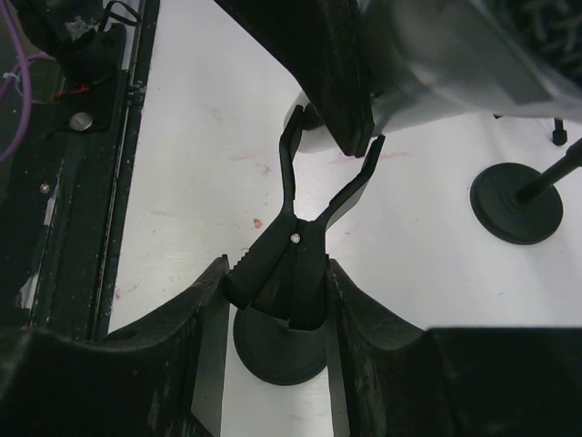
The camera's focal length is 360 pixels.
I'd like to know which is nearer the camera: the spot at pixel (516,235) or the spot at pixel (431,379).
The spot at pixel (431,379).
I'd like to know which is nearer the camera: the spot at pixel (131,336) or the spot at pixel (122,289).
The spot at pixel (131,336).
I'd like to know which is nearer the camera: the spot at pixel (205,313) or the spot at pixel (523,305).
The spot at pixel (205,313).
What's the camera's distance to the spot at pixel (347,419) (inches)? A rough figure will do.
Approx. 3 inches.
